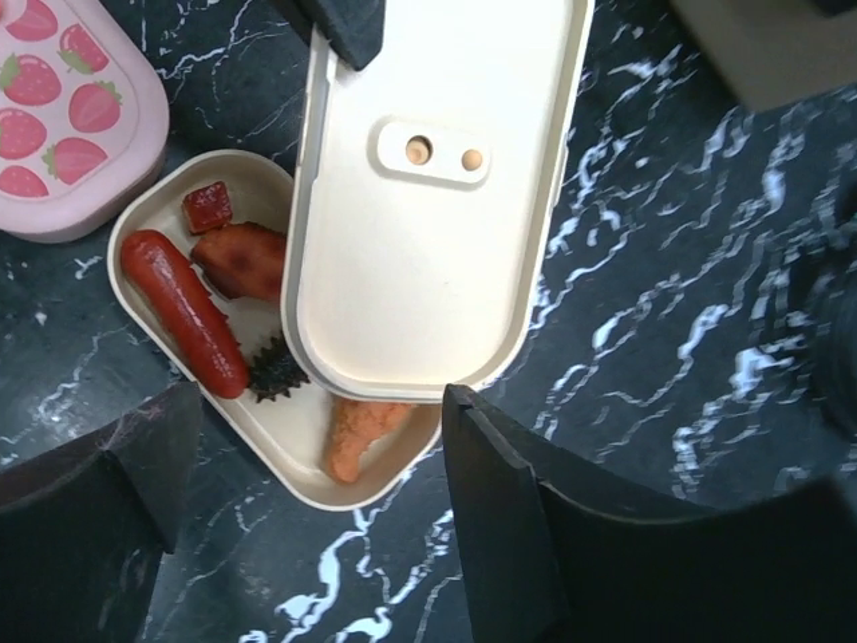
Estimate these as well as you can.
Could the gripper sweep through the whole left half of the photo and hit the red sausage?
yes

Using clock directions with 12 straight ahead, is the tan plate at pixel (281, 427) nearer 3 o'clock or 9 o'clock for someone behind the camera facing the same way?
9 o'clock

